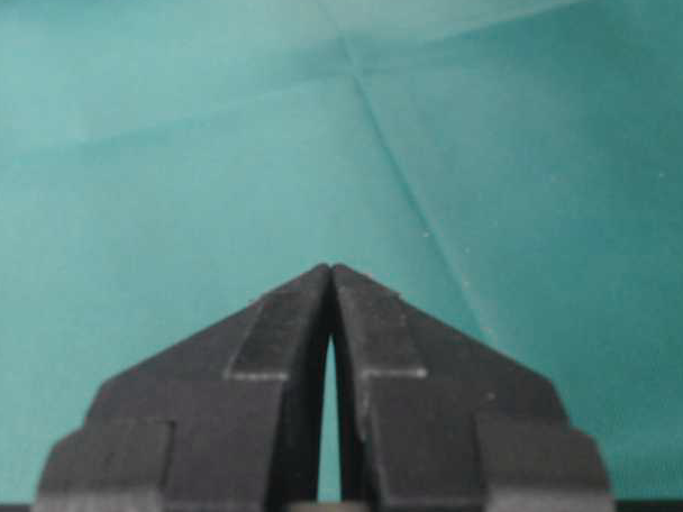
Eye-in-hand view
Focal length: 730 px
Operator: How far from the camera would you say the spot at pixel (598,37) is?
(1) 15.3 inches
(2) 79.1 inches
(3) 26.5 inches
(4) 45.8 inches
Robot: 1
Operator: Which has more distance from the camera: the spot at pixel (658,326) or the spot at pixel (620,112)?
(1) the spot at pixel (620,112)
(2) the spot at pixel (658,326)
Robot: 1
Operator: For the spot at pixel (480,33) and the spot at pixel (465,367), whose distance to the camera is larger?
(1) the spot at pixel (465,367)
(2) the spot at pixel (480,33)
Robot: 2
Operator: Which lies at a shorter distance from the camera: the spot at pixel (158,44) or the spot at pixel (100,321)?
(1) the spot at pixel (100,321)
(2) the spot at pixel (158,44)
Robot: 1
